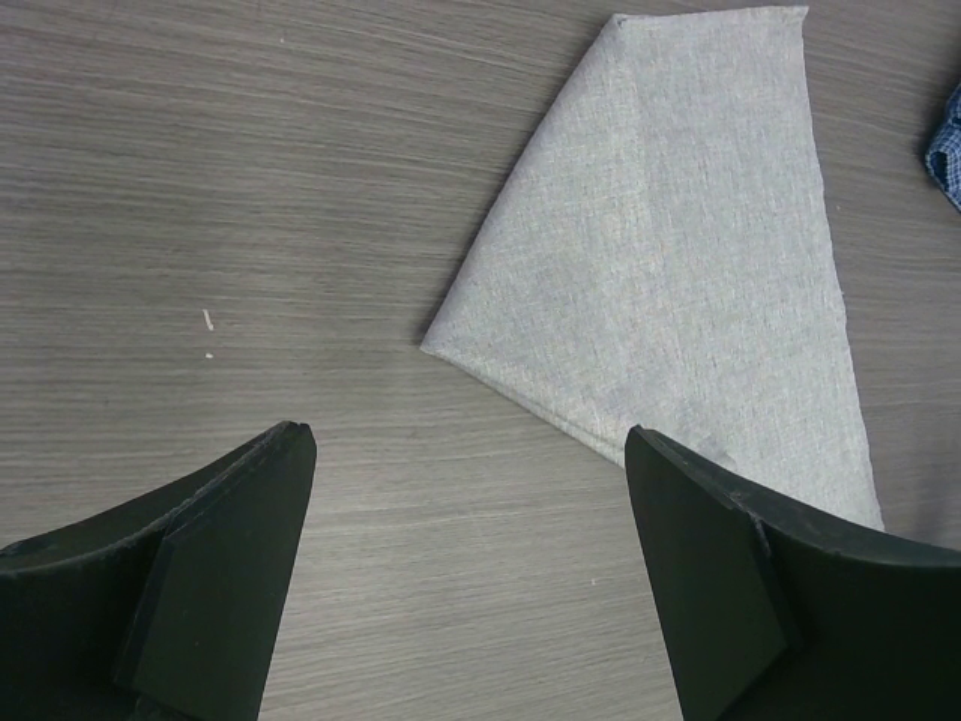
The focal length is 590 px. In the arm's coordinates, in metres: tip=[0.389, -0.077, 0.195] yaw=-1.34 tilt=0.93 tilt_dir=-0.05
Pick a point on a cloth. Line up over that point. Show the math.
Cloth: pixel (646, 281)
Going straight down, the gripper lands at: (354, 398)
Gap right in the image ~ 0.184 m
Gap up in the image ~ 0.072 m
Image right, in the arm's axes = (cos(yaw), sin(yaw)) = (cos(-1.34), sin(-1.34)) = (0.229, -0.973)
Image up, in the arm's axes = (-sin(yaw), cos(yaw)) = (0.973, 0.229)
Move = gap right * image right + gap up * image up = 0.184 * (0.229, -0.973) + 0.072 * (0.973, 0.229) = (0.112, -0.163) m
New position = tip + move = (0.389, -0.077) + (0.112, -0.163) = (0.501, -0.240) m
Distance to move = sqrt(0.112**2 + (-0.163)**2) = 0.198 m
Lined up to begin with (within 0.02 m)? 0.198 >= 0.02, so no
